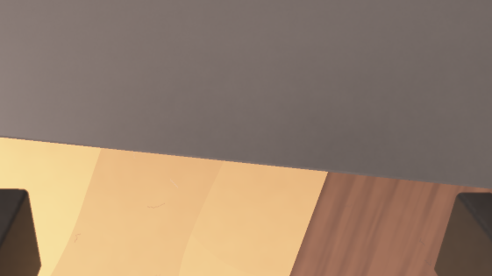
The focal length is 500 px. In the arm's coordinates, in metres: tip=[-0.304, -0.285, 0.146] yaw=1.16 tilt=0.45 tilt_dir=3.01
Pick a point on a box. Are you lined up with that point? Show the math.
Box: pixel (205, 19)
Going straight down, the gripper lands at: (251, 163)
Offset right in the image ≈ -0.013 m
Offset up in the image ≈ 0.053 m
Image right, in the arm's axes = (cos(yaw), sin(yaw)) = (cos(1.16), sin(1.16)) = (0.399, 0.917)
Image up, in the arm's axes = (-sin(yaw), cos(yaw)) = (-0.917, 0.399)
Move = offset right × image right + offset up × image up = -0.013 × (0.399, 0.917) + 0.053 × (-0.917, 0.399) = (-0.054, 0.009) m
New position = tip + move = (-0.304, -0.285) + (-0.054, 0.009) = (-0.358, -0.276) m
Length of the move = √((-0.054)² + 0.009²) = 0.055 m
Lined up (within 0.02 m)? 0.055 ≥ 0.02, so no
